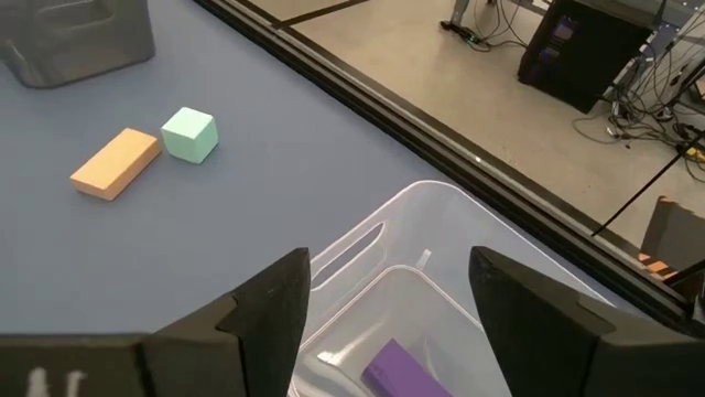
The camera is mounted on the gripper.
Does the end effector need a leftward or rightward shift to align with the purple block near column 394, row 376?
right
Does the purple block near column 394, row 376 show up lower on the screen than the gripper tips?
Yep
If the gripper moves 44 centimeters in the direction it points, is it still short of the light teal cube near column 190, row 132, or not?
Nope
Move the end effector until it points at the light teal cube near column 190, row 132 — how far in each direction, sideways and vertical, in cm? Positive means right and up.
-14.0, 0.8
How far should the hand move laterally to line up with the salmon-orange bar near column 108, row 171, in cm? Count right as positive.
-18.9
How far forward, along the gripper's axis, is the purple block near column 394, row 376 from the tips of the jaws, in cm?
5.7
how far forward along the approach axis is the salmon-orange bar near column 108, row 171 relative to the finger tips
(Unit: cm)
15.3
